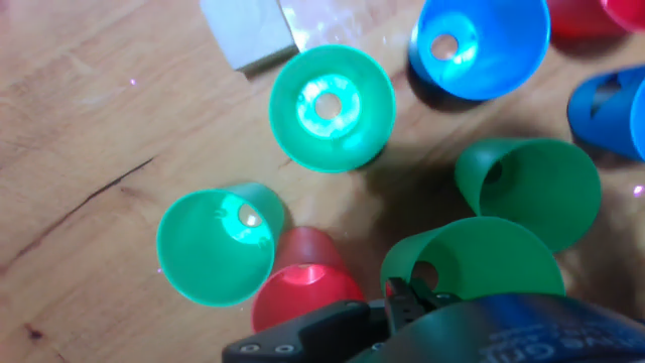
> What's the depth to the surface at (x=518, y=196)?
0.360 m
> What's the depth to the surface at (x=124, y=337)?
0.406 m
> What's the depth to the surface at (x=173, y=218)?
0.301 m
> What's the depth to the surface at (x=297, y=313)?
0.363 m
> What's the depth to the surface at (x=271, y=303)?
0.350 m
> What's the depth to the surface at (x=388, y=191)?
0.378 m
